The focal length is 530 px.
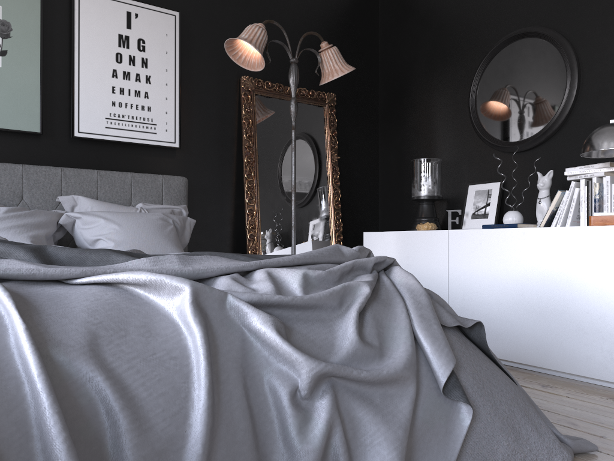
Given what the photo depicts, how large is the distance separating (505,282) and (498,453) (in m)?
1.88

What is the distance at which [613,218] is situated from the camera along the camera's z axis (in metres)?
2.88

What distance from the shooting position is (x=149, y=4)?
4.00m

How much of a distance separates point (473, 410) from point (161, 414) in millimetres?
994

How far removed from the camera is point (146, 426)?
1.18m

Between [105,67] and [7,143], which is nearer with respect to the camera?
[7,143]

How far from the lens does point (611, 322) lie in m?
2.85

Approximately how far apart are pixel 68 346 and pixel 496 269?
2.86 metres

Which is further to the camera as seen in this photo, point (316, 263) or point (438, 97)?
point (438, 97)

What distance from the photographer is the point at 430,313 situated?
178 centimetres

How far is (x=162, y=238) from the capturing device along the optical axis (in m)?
3.32

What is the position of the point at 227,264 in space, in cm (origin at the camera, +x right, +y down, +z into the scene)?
(-26, 8, 176)

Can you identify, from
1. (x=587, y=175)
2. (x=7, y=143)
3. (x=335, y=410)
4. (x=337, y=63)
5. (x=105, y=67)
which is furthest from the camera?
(x=337, y=63)

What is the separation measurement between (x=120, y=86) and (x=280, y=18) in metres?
1.63

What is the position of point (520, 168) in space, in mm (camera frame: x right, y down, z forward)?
(1620, -548, 4040)

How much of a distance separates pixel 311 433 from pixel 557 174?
10.3 feet

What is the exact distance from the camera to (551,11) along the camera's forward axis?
3.83 metres

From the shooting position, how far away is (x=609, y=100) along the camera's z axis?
11.5 feet

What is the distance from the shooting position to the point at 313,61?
4911 mm

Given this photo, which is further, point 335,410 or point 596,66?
point 596,66

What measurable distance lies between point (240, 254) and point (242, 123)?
2458mm

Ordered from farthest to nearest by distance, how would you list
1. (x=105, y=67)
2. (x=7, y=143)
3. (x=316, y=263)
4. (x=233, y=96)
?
(x=233, y=96) → (x=105, y=67) → (x=7, y=143) → (x=316, y=263)

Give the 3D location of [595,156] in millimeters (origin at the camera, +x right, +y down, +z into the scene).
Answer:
(1693, -493, 3118)
